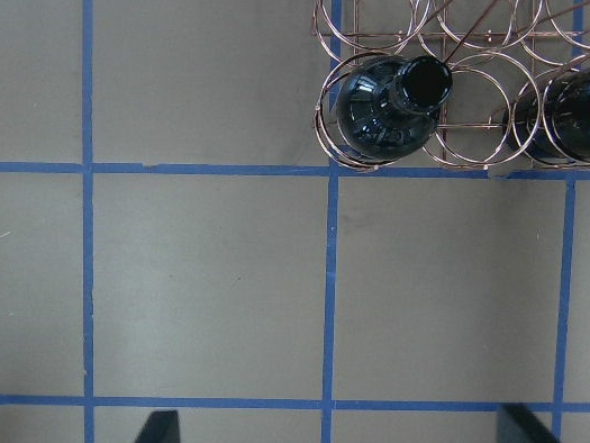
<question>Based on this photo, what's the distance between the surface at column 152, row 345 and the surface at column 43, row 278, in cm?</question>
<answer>Around 12.9 centimeters, point to point.</answer>
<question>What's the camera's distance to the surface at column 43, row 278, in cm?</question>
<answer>I'd estimate 52.7 centimeters.</answer>
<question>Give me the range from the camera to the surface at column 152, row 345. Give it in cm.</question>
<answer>Depth: 53.2 centimeters.</answer>
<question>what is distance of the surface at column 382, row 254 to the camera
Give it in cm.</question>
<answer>The camera is 52.4 centimeters from the surface at column 382, row 254.</answer>
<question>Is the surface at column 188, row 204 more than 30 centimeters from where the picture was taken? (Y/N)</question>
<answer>Y</answer>
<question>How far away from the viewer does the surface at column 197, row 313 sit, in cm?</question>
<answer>Depth: 52.9 centimeters.</answer>
